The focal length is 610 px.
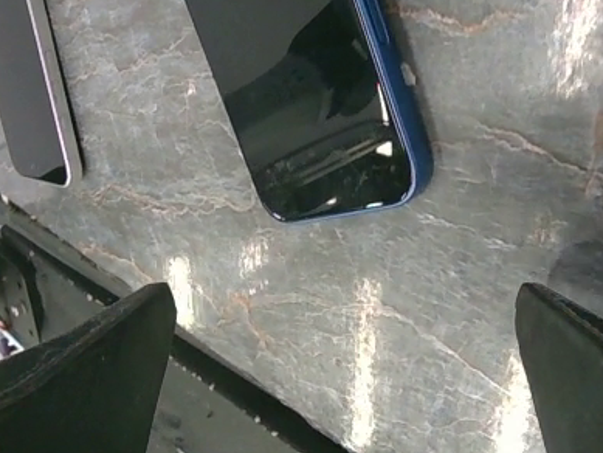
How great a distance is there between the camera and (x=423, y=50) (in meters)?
0.152

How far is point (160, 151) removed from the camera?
260 mm

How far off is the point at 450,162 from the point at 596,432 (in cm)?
7.9

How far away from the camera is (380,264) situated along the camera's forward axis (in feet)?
0.625

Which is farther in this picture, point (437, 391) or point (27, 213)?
point (27, 213)

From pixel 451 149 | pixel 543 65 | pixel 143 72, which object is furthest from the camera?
pixel 143 72

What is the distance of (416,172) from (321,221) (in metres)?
0.052

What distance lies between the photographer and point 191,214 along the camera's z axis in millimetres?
261

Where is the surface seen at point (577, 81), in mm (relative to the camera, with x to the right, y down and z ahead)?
(60, -32, 127)

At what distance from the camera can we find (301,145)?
185mm

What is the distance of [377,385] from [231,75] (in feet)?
0.381

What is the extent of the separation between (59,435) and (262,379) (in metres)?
0.175

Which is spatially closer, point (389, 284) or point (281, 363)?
point (389, 284)

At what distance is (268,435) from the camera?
10.87 inches

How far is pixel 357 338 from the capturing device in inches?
8.31

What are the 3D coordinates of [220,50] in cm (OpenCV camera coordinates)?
(-2.6, -5.7, 19.6)

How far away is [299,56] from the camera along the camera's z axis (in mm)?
173

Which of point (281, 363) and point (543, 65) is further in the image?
point (281, 363)

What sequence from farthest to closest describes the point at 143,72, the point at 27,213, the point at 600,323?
1. the point at 27,213
2. the point at 143,72
3. the point at 600,323

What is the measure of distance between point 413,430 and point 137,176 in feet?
0.540

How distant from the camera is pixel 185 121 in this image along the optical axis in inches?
9.44

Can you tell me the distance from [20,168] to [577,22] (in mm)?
311

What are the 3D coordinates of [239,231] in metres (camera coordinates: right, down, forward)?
(-0.024, 0.002, 0.240)
